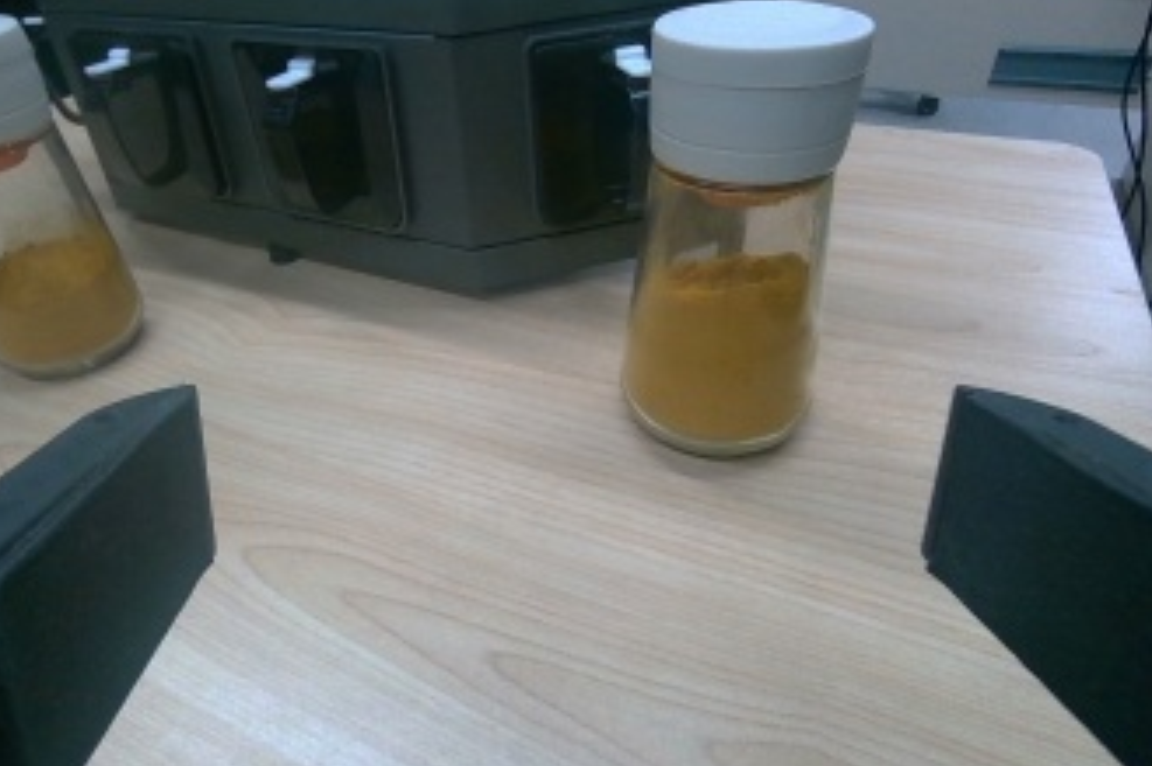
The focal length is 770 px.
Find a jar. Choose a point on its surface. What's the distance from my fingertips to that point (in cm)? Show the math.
Where the fingertips would meet: pixel (559, 405), depth ≈ 11.2 cm
Jar: pixel (754, 57), depth ≈ 19.5 cm
Ahead = object depth − fingertip depth = 19.5 − 11.2 = 8.3 cm
Right of the fingertips ≈ 5.7 cm
Down from the fingertips ≈ -8.5 cm
Total distance = √(ahead² + right² + down²) = √(8.3² + 5.7² + (-8.5)²) = 13.2 cm
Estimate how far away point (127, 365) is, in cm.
35.7
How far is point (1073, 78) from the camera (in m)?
1.26
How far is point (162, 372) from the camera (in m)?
0.35
